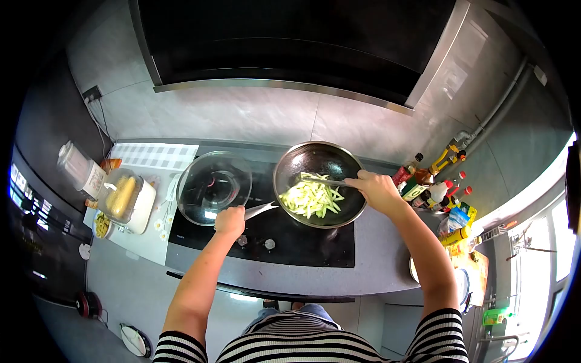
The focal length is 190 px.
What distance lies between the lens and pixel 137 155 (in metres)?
0.789

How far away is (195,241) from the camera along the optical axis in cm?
62.6

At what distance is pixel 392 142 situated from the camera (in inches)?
28.64

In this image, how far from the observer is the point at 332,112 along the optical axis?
65.0cm

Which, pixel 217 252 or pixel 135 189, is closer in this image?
pixel 217 252

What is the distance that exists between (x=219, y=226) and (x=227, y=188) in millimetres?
282

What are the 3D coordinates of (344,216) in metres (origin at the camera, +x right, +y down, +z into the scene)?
(0.166, 0.097, 0.631)

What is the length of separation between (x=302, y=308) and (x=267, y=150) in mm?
766

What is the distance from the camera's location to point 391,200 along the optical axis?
358mm

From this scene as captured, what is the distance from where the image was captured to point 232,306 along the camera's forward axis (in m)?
1.198

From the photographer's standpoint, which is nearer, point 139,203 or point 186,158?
point 139,203

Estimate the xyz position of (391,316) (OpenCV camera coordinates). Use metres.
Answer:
(0.784, 1.064, 1.132)

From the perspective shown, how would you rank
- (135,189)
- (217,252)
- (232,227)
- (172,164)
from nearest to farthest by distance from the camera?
(217,252) → (232,227) → (135,189) → (172,164)

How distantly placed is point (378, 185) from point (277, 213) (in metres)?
0.400

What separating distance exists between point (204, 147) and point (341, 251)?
795 mm

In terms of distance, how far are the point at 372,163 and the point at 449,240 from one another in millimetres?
525

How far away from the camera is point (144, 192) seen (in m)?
0.591

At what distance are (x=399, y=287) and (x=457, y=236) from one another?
13.05 inches

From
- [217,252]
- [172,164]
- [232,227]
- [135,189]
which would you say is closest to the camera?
[217,252]

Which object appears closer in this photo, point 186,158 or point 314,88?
point 314,88

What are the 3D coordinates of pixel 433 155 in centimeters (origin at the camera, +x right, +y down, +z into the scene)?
(69.7, -16.6, 75.6)

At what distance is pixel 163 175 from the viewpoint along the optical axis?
72.9cm

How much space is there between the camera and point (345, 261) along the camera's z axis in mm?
646
